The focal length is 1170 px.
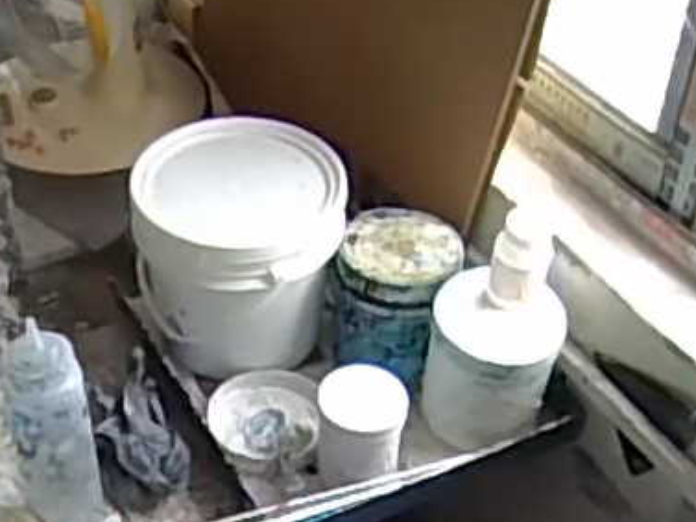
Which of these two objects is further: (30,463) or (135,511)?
(135,511)

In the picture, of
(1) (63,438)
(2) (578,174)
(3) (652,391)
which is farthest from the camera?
(2) (578,174)

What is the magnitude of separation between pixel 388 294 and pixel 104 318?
1.251ft

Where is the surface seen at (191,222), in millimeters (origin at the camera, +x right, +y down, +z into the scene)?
(-147, -36, 1082)

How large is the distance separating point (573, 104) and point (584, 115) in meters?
0.016

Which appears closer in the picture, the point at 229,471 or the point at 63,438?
the point at 63,438

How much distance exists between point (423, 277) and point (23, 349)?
0.380 meters

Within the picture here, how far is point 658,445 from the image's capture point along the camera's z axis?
102.6cm

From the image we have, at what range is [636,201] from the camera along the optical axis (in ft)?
3.559

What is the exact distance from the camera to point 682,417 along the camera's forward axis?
99.3cm

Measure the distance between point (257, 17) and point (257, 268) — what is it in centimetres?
51.4

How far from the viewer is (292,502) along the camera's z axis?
3.331 feet

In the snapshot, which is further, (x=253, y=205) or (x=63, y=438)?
(x=253, y=205)

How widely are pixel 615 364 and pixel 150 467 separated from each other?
0.422m

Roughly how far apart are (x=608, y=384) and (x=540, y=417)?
9.4cm

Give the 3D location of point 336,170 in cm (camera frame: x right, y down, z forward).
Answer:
(-1.1, -8.8, 113.2)

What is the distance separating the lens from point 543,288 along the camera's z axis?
1.056 metres

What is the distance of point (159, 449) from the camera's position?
3.427 feet

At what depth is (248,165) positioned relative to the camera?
1.129 meters

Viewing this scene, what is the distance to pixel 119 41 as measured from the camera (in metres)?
1.367

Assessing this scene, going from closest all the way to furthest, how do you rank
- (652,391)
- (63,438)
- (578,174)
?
(63,438)
(652,391)
(578,174)

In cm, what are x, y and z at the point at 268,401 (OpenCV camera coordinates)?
(-7.9, 13.8, 114.7)

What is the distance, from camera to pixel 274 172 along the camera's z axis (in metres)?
1.128
